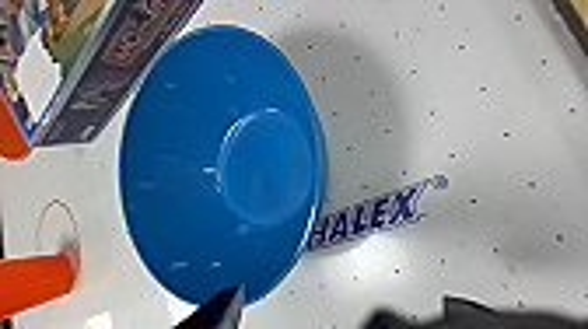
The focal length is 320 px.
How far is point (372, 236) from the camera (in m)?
0.186
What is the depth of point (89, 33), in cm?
25.0
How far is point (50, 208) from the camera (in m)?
0.439
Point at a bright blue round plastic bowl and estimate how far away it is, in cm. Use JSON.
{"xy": [222, 152], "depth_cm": 24.5}
